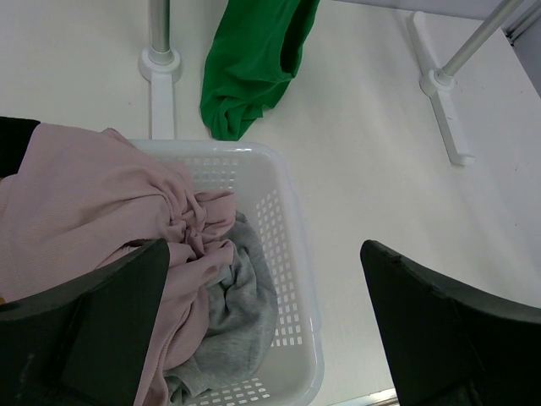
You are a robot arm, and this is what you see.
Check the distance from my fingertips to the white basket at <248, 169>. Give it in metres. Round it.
The gap is 0.24 m.

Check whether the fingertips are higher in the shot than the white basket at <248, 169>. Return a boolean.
False.

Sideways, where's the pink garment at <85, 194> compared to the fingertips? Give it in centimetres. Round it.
I'd say 14 cm to the left.

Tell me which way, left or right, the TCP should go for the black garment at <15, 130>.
Left.

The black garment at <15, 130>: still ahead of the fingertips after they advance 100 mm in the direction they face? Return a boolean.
true

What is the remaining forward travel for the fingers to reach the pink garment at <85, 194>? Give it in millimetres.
81 mm along the approach axis.

